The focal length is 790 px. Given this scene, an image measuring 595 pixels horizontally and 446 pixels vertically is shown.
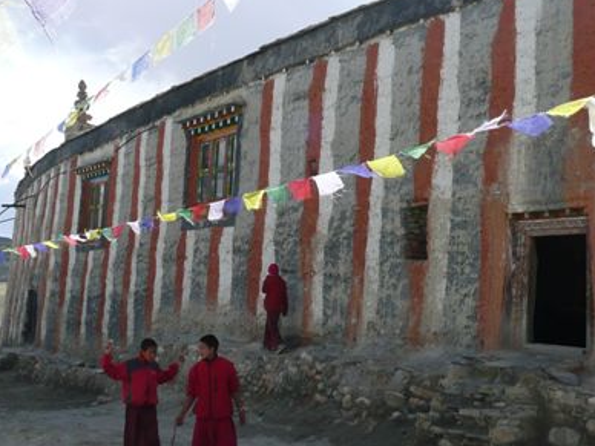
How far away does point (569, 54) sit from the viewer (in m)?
7.58

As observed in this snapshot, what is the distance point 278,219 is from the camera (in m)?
10.6

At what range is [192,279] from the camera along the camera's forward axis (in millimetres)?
12021

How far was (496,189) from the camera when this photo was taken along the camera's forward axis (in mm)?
8035

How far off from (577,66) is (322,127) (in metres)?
3.54

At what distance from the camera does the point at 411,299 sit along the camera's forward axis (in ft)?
28.5

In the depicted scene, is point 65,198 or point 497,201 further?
point 65,198

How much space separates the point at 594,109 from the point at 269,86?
21.3ft

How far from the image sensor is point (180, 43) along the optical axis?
9.00 m

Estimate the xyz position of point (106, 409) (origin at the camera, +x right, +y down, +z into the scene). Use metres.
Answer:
(-2.72, 2.66, 11.18)

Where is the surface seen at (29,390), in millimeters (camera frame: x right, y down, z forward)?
(-5005, 3127, 14610)

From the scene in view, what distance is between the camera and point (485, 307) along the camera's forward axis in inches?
314

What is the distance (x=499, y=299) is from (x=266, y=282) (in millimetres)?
3286

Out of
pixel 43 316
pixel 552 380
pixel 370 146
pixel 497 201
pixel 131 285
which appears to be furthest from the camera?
pixel 43 316

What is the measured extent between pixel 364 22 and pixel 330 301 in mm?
3449

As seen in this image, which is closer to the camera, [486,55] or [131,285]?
[486,55]

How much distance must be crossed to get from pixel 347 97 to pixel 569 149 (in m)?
3.23

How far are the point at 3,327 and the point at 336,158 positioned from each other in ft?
42.5

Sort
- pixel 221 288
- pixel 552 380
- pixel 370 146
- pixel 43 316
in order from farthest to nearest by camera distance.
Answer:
pixel 43 316 → pixel 221 288 → pixel 370 146 → pixel 552 380

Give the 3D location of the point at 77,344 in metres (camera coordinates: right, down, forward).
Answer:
(-4.20, 2.31, 14.95)

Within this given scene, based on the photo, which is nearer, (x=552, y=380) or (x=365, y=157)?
(x=552, y=380)

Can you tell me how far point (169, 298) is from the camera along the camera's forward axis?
12473mm

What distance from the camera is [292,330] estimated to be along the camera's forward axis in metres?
10.2
